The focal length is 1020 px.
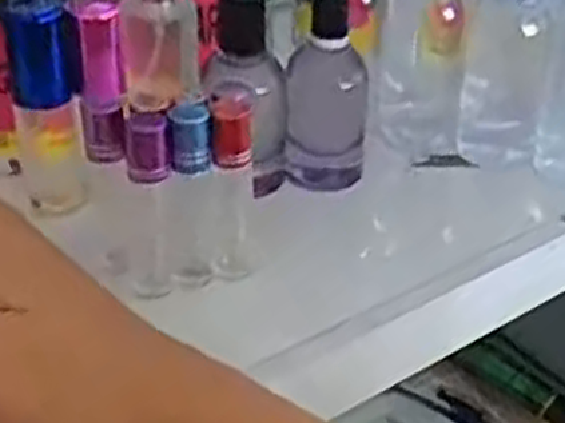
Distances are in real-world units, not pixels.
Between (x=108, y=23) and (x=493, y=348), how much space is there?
54.4 cm

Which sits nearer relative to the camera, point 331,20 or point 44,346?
point 44,346

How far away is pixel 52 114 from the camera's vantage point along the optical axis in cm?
44.6

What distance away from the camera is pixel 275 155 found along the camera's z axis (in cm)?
48.6

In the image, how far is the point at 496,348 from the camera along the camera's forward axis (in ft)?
2.869

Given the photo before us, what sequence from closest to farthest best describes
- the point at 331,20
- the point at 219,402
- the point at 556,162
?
1. the point at 219,402
2. the point at 331,20
3. the point at 556,162

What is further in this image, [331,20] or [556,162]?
[556,162]

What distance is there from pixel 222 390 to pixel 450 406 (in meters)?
0.588

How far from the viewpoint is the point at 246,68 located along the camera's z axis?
18.29 inches

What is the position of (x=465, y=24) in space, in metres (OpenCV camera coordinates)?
(0.088, -0.089, 0.494)

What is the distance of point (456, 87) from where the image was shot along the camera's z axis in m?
0.512

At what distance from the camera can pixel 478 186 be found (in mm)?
533

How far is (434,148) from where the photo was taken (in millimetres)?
530

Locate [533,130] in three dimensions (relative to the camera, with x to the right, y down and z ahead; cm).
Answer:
(12.5, -4.1, 50.7)

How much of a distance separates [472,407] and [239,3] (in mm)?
531

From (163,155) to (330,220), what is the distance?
0.186m

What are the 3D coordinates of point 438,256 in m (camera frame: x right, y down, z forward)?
(0.086, 0.025, 0.560)

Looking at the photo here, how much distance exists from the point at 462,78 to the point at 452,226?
0.085 metres

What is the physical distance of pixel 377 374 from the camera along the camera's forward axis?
592mm

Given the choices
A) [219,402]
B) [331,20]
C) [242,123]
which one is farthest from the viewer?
[331,20]

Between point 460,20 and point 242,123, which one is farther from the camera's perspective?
point 460,20

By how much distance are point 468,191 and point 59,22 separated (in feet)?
0.735

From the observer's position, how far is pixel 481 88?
506mm
